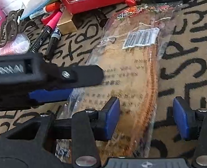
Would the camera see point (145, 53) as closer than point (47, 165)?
No

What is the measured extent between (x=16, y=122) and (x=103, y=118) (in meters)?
0.218

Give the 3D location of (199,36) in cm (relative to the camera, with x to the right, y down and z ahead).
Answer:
(10.0, -4.9, 19.4)

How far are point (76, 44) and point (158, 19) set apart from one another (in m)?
0.149

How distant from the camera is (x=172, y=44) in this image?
0.683ft

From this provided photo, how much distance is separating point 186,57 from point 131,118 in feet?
0.305

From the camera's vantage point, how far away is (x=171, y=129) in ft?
0.495

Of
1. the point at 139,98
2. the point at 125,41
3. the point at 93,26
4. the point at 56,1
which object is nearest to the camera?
the point at 139,98

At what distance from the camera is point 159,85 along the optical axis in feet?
0.605

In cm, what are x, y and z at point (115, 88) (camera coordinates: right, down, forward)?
(0.9, 0.3, 16.2)

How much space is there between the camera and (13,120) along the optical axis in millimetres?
283

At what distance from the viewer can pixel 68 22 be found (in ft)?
1.101

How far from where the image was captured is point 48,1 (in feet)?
0.947

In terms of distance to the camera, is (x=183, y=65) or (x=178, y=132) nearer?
(x=178, y=132)

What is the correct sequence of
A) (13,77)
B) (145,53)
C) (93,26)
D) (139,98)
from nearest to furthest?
(13,77) → (139,98) → (145,53) → (93,26)

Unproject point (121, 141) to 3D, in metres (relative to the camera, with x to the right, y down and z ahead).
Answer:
(0.011, 0.038, 0.133)

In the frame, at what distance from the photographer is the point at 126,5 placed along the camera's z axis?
31.6 centimetres

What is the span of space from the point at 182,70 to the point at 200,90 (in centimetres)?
3.0

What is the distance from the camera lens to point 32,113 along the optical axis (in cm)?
26.8

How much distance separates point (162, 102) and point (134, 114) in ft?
0.140

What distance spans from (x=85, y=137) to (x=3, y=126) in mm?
260

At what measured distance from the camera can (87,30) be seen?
1.070ft

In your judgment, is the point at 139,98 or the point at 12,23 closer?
the point at 139,98
